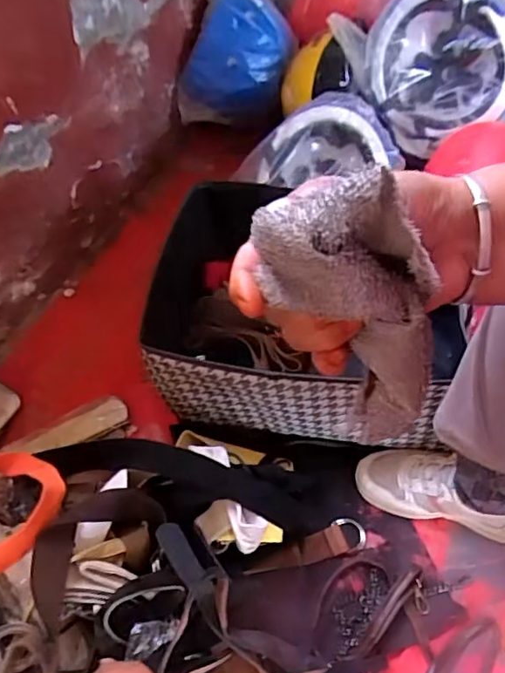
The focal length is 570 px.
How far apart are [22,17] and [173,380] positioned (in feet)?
1.565

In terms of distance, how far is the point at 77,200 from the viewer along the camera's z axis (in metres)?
1.009

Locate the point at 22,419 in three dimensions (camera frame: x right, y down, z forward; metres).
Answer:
(-0.338, 0.131, 0.886)

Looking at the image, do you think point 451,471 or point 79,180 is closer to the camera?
point 451,471

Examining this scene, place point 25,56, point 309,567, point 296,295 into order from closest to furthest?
1. point 296,295
2. point 309,567
3. point 25,56

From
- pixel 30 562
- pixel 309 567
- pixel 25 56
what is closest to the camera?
pixel 30 562

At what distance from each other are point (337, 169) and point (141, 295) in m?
0.415

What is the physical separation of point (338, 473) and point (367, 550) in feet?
0.402

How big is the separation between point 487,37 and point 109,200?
2.185 ft

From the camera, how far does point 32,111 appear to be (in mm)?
875

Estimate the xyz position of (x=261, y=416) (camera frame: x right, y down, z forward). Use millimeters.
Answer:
(13, 110, 762)

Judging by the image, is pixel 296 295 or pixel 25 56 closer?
pixel 296 295

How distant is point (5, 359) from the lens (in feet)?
3.106

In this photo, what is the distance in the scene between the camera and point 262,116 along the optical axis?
44.77 inches

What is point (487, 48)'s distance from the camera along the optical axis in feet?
3.263

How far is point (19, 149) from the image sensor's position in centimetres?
88.1

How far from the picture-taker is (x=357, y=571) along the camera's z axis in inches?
27.01

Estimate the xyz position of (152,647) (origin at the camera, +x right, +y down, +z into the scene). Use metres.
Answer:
(-0.103, 0.317, 0.548)

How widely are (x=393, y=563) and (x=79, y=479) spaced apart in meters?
0.414

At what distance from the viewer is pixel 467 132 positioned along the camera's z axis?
94.8cm

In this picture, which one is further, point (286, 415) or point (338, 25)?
point (338, 25)

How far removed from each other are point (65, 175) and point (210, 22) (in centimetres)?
34.7

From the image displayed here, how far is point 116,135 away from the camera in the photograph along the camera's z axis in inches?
40.78
